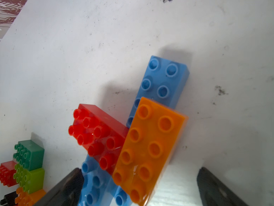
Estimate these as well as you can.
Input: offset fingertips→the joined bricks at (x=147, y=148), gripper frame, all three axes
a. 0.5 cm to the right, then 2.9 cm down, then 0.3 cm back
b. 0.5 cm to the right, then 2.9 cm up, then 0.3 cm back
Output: b
